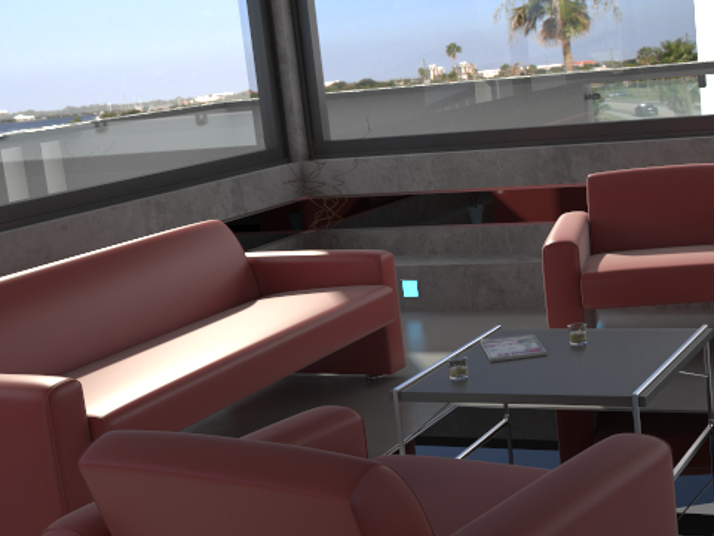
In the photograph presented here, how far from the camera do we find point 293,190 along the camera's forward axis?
355 inches

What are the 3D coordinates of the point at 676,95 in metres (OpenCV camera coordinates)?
(1.95, -1.06, 7.95)

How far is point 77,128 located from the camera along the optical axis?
738cm

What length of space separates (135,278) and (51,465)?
173 centimetres

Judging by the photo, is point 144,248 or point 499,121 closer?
point 144,248

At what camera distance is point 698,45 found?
7.82m

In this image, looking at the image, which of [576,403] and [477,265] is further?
[477,265]

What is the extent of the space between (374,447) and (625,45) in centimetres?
357

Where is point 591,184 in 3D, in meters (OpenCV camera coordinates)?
(1.29, -0.46, 7.15)

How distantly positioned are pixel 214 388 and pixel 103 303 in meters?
0.98

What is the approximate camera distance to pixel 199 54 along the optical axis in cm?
837

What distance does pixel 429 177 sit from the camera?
8646 mm

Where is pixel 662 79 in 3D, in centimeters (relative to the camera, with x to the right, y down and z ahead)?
(187, -116, 797)

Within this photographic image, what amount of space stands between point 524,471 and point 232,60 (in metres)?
5.62

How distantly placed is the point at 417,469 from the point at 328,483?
3.63 ft

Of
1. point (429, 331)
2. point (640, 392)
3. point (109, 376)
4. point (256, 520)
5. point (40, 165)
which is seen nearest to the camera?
point (256, 520)

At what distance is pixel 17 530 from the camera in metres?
4.73

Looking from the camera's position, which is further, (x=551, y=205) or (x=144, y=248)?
(x=551, y=205)

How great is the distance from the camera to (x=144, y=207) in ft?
25.0

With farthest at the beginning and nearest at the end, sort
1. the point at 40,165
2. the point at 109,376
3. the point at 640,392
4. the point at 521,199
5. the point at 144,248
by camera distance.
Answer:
1. the point at 521,199
2. the point at 40,165
3. the point at 144,248
4. the point at 109,376
5. the point at 640,392

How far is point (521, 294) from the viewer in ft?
26.5

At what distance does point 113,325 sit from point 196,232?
933mm

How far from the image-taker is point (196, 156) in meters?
8.31
